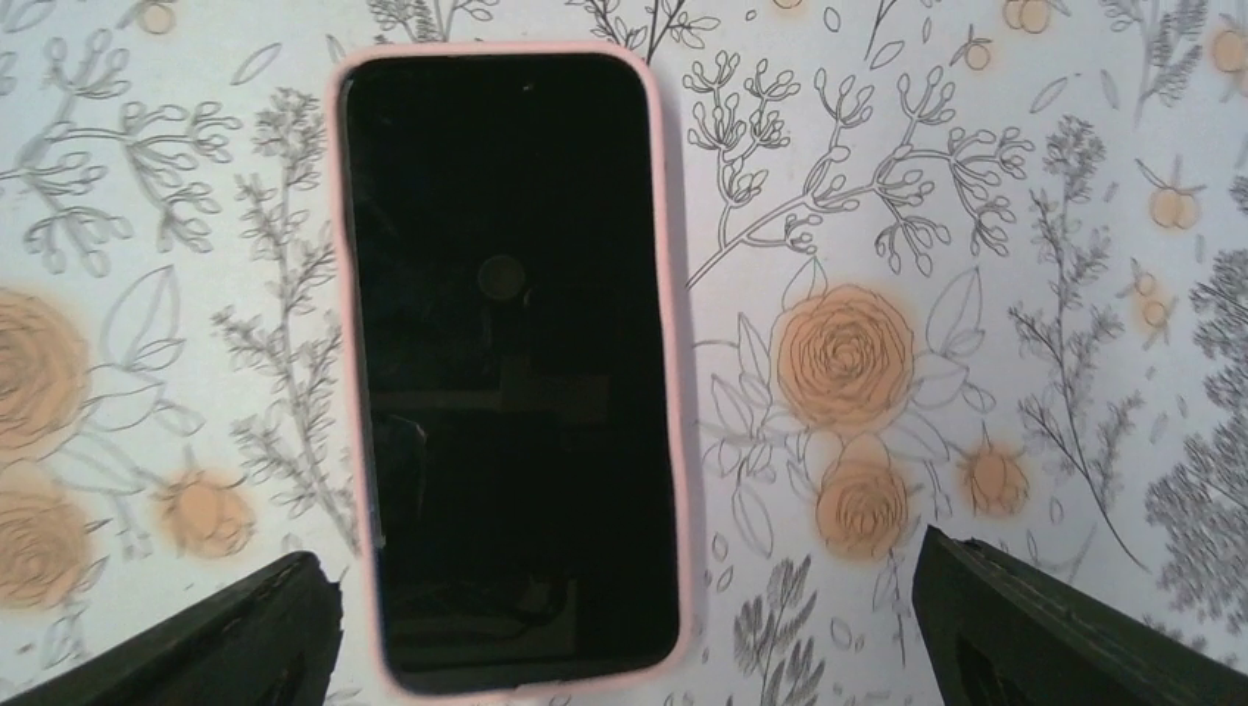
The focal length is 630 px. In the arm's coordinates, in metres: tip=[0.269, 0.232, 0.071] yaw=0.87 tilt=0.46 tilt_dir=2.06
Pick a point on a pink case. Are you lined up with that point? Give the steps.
Pink case: at (483, 47)
Spot straight below the gripper: (599, 496)
Gap right in the image ≈ -0.026 m
Gap up in the image ≈ 0.105 m
Image right, in the arm's axes = (cos(yaw), sin(yaw)) = (cos(0.87), sin(0.87)) = (0.645, 0.764)
Image up, in the arm's axes = (-sin(yaw), cos(yaw)) = (-0.764, 0.645)
Move = gap right * image right + gap up * image up = -0.026 * (0.645, 0.764) + 0.105 * (-0.764, 0.645) = (-0.097, 0.048) m
Goal = tip + move = (0.269, 0.232) + (-0.097, 0.048) = (0.172, 0.280) m
Distance to move = sqrt((-0.097)^2 + 0.048^2) = 0.108 m
Lined up (within 0.02 m)? 0.108 >= 0.02, so no
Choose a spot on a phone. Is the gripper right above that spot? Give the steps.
Phone: at (496, 140)
Spot straight below the gripper: (599, 496)
Gap right in the image ≈ -0.023 m
Gap up in the image ≈ 0.084 m
Image right, in the arm's axes = (cos(yaw), sin(yaw)) = (cos(0.87), sin(0.87)) = (0.645, 0.764)
Image up, in the arm's axes = (-sin(yaw), cos(yaw)) = (-0.764, 0.645)
Move = gap right * image right + gap up * image up = -0.023 * (0.645, 0.764) + 0.084 * (-0.764, 0.645) = (-0.079, 0.037) m
Goal = tip + move = (0.269, 0.232) + (-0.079, 0.037) = (0.190, 0.269) m
Distance to move = sqrt((-0.079)^2 + 0.037^2) = 0.087 m
Lined up (within 0.02 m)? 0.087 >= 0.02, so no
